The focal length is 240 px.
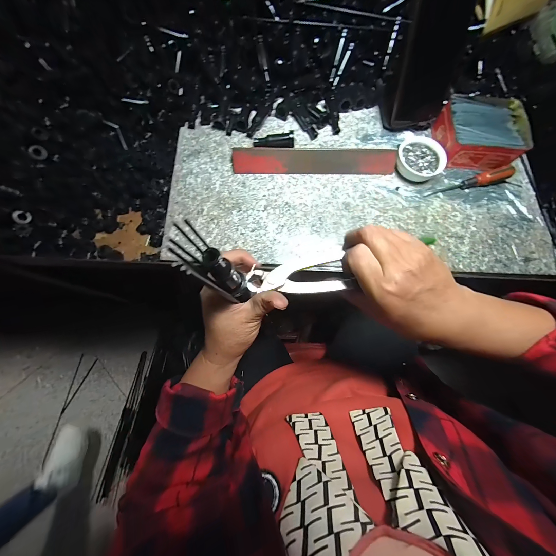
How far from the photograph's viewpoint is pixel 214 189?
37.3 cm

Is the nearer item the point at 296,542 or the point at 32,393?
the point at 296,542

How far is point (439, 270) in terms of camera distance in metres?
0.205

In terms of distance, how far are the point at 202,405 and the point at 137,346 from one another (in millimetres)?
969

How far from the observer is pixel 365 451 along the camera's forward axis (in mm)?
217

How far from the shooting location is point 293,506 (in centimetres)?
17.2

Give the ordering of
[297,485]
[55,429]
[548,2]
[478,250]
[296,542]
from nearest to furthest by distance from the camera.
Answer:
[296,542] → [297,485] → [478,250] → [548,2] → [55,429]

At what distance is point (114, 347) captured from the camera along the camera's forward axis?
1.033 meters

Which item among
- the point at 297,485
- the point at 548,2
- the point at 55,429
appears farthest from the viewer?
the point at 55,429

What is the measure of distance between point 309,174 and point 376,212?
0.407 feet

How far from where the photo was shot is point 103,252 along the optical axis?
36.0 centimetres

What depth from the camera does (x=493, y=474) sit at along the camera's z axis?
17.6 cm

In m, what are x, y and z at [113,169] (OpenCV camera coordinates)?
(-0.259, -0.171, 0.373)

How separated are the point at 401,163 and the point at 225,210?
0.288 m

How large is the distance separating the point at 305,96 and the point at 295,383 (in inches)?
18.53

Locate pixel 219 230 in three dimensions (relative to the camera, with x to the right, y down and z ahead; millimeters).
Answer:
(-87, -71, 355)

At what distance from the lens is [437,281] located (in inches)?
7.92

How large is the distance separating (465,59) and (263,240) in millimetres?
463

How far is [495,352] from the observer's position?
20.8cm

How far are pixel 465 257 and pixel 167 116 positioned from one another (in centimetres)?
52.9

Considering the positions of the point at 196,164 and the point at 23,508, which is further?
the point at 23,508

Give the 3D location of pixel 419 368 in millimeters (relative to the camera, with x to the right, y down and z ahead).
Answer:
(244, 157, 409)

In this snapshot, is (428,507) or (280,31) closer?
(428,507)
